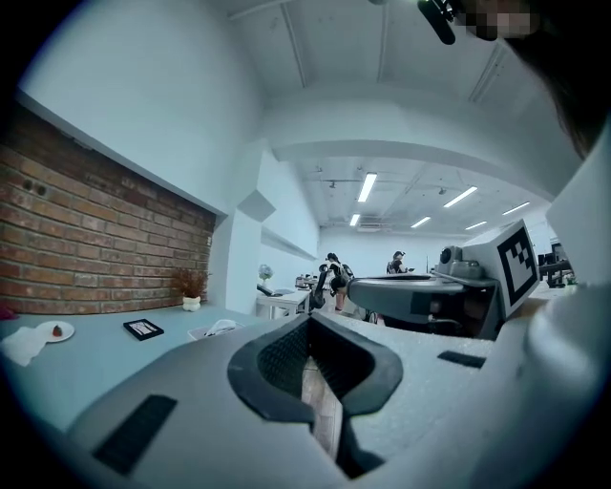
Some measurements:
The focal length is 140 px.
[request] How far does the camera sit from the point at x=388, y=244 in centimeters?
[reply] 490.8 centimetres.
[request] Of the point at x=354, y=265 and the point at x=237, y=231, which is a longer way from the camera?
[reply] The point at x=354, y=265.
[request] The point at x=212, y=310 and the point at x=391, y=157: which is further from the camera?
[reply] The point at x=391, y=157.
